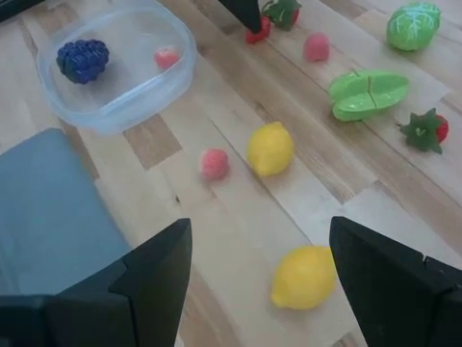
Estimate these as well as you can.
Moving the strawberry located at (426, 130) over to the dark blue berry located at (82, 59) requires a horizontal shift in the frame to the left.
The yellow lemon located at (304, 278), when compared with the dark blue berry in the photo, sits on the right.
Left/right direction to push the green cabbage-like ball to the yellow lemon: left.
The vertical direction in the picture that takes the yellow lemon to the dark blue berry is up.
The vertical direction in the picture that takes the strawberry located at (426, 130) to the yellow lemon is down.
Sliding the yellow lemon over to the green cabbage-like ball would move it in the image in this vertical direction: up.
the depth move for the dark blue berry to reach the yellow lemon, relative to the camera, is closer
